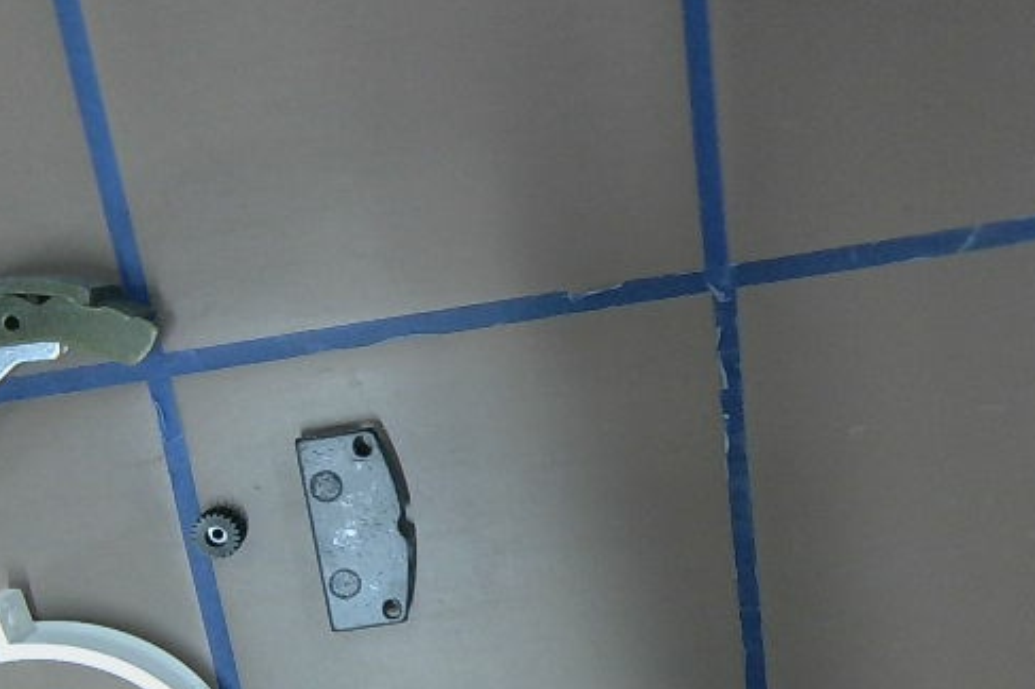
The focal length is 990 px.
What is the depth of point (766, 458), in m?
0.430
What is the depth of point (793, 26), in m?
0.385
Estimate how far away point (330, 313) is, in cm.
41.2
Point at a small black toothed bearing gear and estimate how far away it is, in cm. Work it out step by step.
Location: (222, 528)
Endpoints: (201, 550), (238, 512)
Apparent size = √((238 - 201)² + (550 - 512)²) = 53 px
Real size ≈ 2.3 cm
Depth = focal length · real size / apparent size = 990 · 2.3 / 53 = 43.0 cm
